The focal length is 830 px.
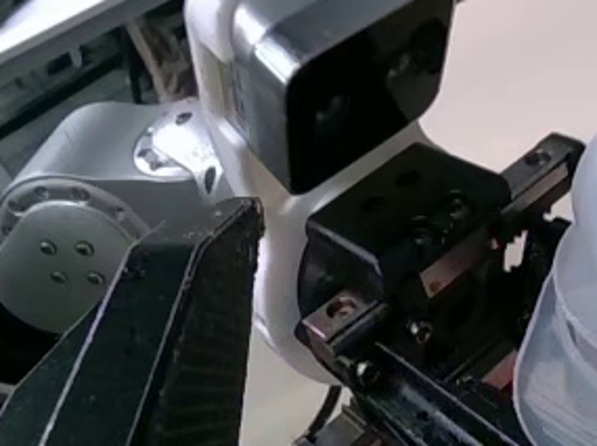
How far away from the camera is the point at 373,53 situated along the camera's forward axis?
0.497 ft

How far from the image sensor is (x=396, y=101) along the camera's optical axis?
17.1 centimetres

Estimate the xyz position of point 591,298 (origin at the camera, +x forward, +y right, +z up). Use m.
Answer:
(0.130, 0.047, -0.012)

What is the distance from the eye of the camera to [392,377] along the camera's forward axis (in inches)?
6.18

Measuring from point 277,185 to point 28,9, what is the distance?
4.246 feet

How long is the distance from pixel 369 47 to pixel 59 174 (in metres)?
0.134

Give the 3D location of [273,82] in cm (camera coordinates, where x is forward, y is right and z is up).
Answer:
(14.5, -0.4, 2.4)

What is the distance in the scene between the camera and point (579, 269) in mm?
138

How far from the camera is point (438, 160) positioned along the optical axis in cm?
18.6

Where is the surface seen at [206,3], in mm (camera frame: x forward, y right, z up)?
(150, -16, 39)

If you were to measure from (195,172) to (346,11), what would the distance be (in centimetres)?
10.9

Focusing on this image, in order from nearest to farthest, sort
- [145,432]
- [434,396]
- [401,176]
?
[145,432]
[434,396]
[401,176]

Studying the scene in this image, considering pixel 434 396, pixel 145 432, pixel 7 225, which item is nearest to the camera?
pixel 145 432

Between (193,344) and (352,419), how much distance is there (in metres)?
0.103

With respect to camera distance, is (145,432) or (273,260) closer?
(145,432)

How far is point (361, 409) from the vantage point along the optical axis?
0.547 ft

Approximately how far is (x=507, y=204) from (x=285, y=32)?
0.063 meters

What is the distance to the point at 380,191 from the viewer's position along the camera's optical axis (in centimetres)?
17.8

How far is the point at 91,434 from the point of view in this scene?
0.210ft

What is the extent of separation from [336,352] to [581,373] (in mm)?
51

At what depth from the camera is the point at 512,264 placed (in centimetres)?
18.5

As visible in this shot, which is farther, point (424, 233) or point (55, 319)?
point (55, 319)

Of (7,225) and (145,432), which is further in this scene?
(7,225)
